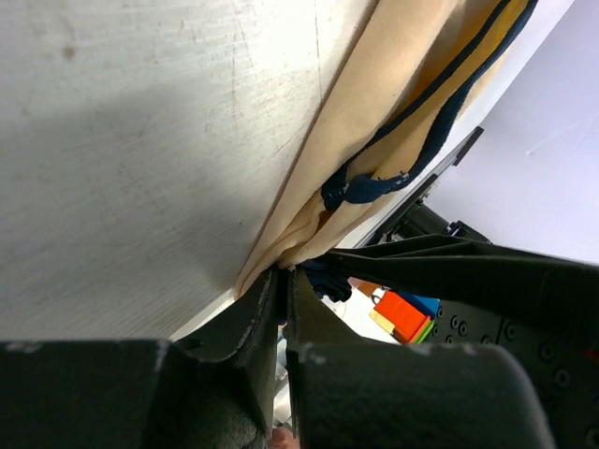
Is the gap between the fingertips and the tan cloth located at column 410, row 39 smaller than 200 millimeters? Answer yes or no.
Yes.
